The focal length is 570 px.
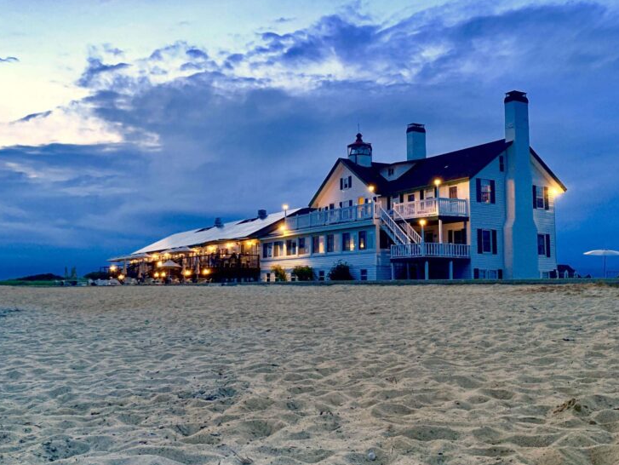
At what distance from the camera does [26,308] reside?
1748 cm

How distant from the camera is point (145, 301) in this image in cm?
1897

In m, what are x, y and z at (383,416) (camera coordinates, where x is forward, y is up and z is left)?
(4.71, -1.50, -0.61)

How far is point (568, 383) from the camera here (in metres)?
5.33

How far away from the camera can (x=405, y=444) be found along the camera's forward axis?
3979 millimetres

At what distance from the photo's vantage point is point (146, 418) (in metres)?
4.84

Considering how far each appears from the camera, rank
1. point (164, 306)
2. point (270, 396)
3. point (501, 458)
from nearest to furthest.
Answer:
point (501, 458) → point (270, 396) → point (164, 306)

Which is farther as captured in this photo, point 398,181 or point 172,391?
point 398,181

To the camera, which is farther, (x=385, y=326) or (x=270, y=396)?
(x=385, y=326)

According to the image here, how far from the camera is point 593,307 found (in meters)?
10.4

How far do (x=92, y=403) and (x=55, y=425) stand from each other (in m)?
0.69

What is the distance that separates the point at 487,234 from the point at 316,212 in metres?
11.3

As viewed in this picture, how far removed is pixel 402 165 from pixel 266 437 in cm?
3543

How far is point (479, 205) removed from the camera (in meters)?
31.2

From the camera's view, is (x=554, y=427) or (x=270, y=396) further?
(x=270, y=396)

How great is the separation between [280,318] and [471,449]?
823cm

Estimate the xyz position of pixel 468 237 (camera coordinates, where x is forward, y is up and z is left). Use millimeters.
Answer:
(30801, -249, -8572)

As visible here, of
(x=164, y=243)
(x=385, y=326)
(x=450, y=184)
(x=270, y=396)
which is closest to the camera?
(x=270, y=396)

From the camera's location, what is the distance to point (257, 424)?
4590 mm

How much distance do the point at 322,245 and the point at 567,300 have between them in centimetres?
2633

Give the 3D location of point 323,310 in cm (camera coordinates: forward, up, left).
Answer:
(1301, -177, -31)

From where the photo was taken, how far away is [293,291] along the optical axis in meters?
20.4

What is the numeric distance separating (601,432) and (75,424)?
13.1 feet
